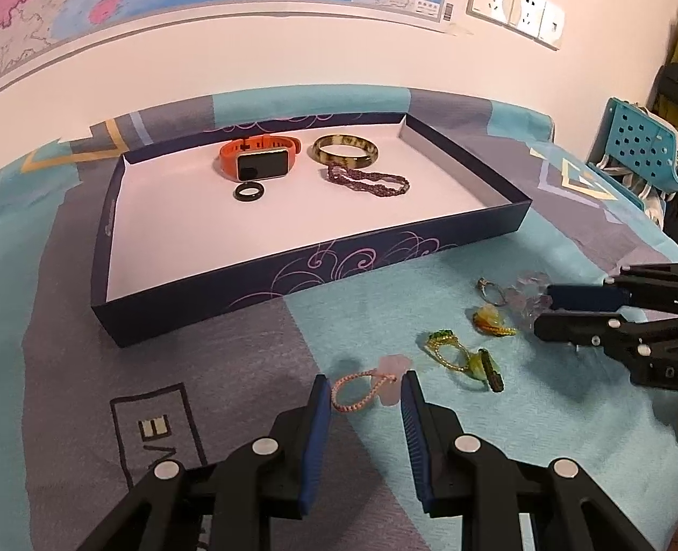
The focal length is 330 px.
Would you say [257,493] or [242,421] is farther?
[242,421]

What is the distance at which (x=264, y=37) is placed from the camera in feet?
0.962

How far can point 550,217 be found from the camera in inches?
10.80

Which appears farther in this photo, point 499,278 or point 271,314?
point 499,278

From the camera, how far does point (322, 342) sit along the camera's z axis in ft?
0.520

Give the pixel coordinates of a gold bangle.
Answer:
(346, 150)

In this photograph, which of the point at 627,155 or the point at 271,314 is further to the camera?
the point at 627,155

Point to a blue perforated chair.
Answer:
[640, 150]

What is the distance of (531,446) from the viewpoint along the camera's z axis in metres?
0.122

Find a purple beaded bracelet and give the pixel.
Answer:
(370,180)

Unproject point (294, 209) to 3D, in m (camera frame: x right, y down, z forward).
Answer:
(-0.032, -0.047, 0.231)

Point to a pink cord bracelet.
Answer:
(366, 387)

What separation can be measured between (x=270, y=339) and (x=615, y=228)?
1.298ft

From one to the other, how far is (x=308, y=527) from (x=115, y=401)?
4.06 inches

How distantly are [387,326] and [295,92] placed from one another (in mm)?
306

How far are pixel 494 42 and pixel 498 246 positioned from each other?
1.328ft

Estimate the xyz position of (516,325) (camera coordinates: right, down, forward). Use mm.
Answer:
(105, 29, 175)

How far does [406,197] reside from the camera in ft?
0.844

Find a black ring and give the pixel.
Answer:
(249, 192)

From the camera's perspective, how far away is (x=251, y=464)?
2.73 inches

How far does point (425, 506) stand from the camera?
0.207ft

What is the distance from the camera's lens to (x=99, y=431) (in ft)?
0.356

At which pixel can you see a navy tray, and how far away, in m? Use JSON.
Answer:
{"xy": [306, 263], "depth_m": 0.165}
